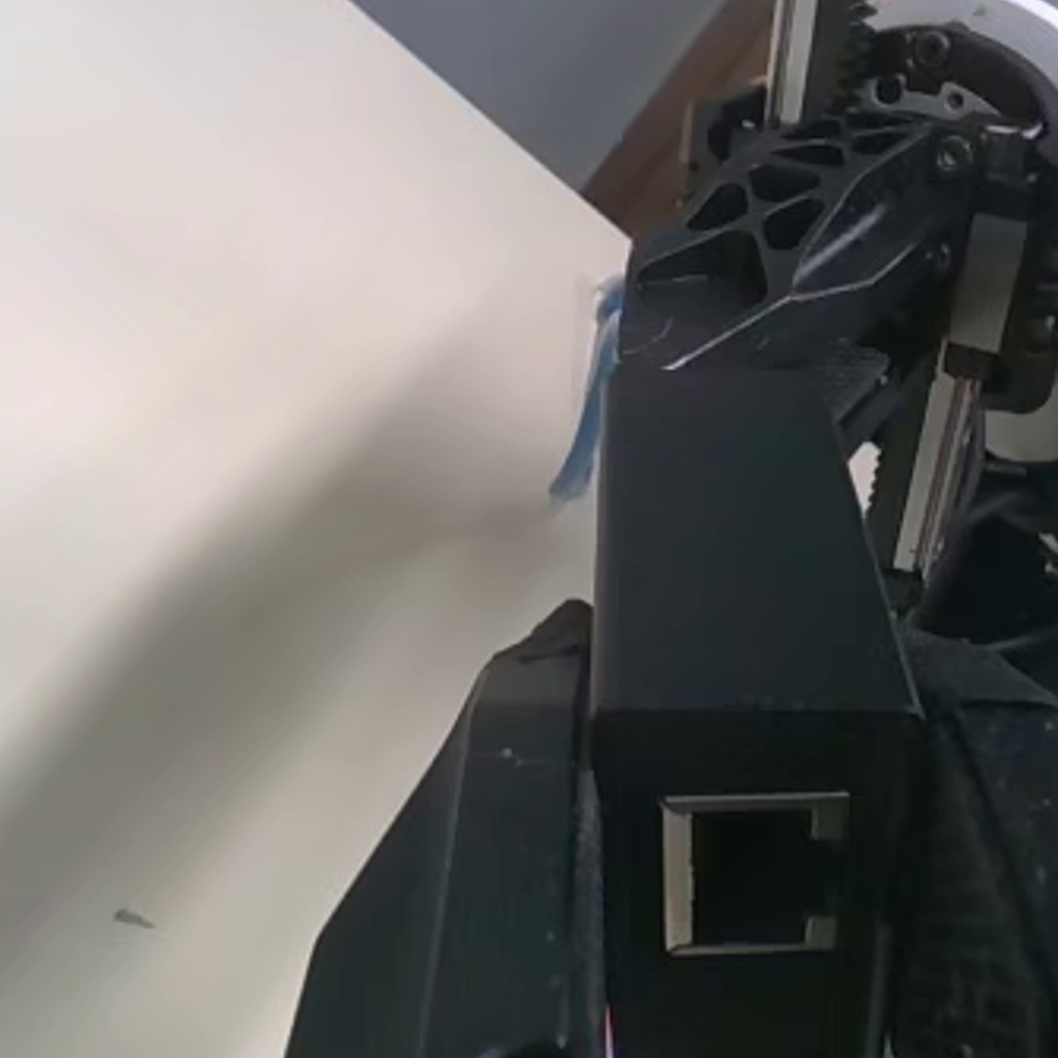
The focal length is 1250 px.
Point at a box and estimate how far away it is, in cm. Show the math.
Location: (746, 832)
Edge pixels: (601, 800), (914, 800)
Apparent size = 914 - 601 = 313 px
Actual size: about 1.8 cm
Distance from the camera = focal length * actual size / apparent size = 1250 * 1.8 / 313 = 7.2 cm
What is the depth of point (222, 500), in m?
0.305
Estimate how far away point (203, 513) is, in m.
0.297
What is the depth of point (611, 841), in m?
0.074
